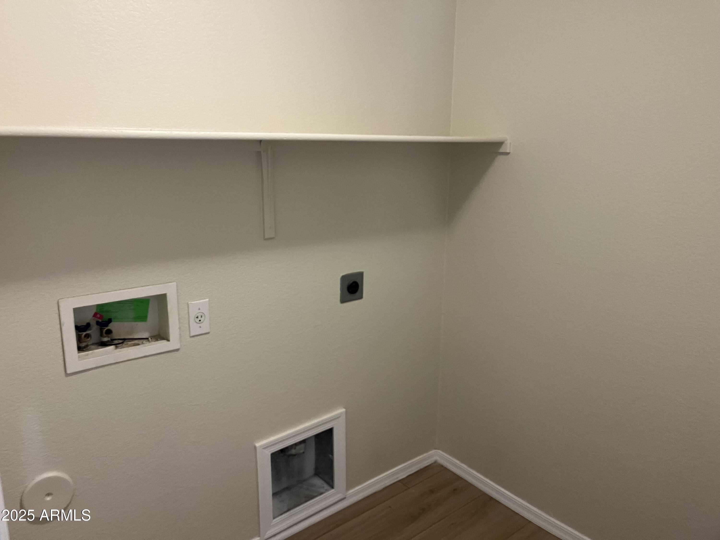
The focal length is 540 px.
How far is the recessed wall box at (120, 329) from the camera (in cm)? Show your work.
Opposite edges: (61, 336), (178, 319)
True size ≈ 36.2 cm
Size in the image = sqrt((178 - 61)^2 + (336 - 319)^2) = 118 px
Distance from the camera = focal length * true size / size in the image = 540 * 36.2 / 118 = 165.7 cm
